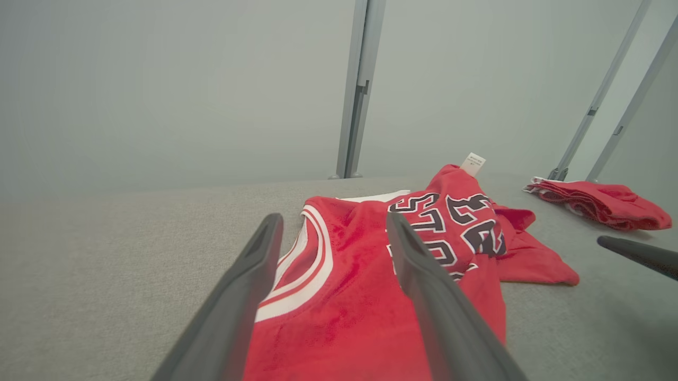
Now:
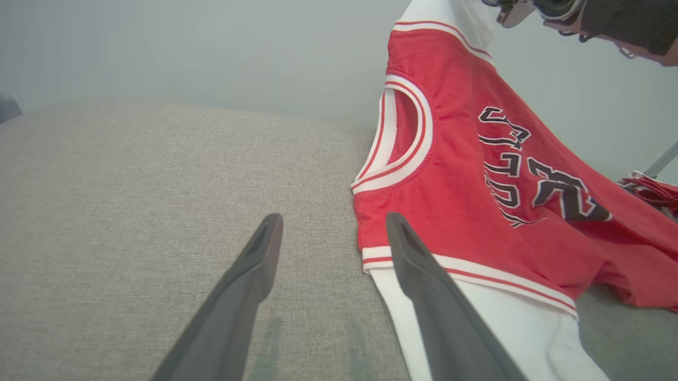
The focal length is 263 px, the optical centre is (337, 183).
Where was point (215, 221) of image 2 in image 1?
[112, 334]
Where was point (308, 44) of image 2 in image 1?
[228, 111]
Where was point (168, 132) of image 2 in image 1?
[69, 235]
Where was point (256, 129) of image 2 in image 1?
[170, 211]
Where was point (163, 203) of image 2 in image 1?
[56, 324]
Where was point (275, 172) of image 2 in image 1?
[185, 259]
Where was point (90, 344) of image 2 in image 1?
out of view
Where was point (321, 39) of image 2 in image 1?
[240, 105]
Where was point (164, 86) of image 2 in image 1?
[80, 174]
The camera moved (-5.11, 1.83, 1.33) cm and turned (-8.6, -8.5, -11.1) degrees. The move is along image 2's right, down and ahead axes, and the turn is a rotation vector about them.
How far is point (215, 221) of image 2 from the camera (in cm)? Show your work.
Same point in image 1: (112, 334)
Lens distortion: too large to triangulate
Depth by eye ≈ 19.3 cm
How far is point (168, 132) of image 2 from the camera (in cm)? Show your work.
Same point in image 1: (69, 235)
Lens distortion: too large to triangulate
Depth by eye ≈ 28.5 cm
